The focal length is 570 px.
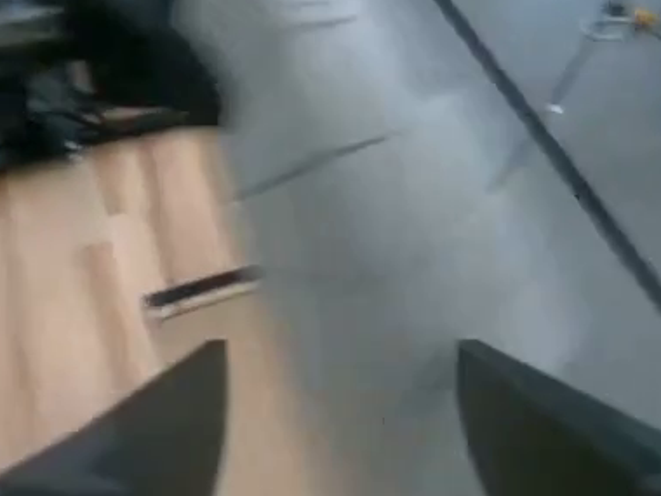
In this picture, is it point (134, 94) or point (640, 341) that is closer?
point (134, 94)

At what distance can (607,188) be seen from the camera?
181.8cm

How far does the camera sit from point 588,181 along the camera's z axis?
1824 mm

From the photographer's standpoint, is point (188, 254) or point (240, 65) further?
point (188, 254)

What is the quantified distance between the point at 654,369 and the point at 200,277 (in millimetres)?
1371

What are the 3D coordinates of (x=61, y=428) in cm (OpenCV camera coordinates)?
(-23.4, 15.8, 47.2)

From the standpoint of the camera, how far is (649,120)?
2.000m

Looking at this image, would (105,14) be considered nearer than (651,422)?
Yes

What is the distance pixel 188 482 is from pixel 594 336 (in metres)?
1.631

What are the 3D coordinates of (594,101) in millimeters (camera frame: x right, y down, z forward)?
(912, -507, 2027)

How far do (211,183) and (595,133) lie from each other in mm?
1685

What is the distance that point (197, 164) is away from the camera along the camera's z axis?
2.121ft

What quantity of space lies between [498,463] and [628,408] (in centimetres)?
156.2

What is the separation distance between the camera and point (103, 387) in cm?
49.6

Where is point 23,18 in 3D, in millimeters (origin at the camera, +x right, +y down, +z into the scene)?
(-107, -80, 190)

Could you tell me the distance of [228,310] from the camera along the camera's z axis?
55.2cm

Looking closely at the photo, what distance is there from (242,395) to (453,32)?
199.4cm

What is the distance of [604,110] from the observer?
200.9 cm

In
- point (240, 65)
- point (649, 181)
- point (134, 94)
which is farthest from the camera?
point (649, 181)

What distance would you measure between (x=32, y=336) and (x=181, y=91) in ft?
1.405

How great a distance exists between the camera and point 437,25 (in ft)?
7.178

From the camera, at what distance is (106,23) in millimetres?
185

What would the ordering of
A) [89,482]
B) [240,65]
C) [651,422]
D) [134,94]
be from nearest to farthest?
[89,482] < [240,65] < [134,94] < [651,422]
